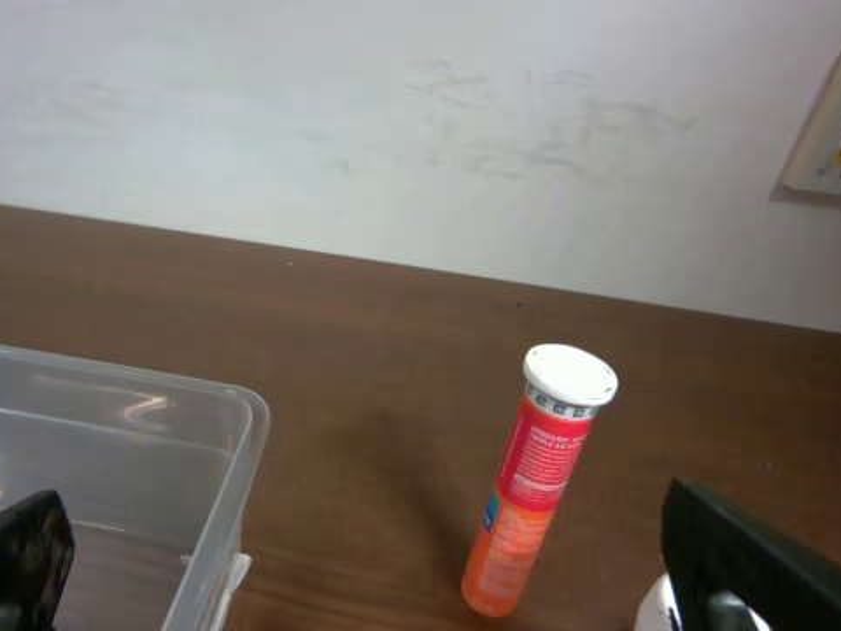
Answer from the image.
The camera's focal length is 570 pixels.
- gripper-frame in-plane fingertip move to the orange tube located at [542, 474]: 7.5 cm right and 7.4 cm down
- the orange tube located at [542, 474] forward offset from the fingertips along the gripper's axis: 9.9 cm
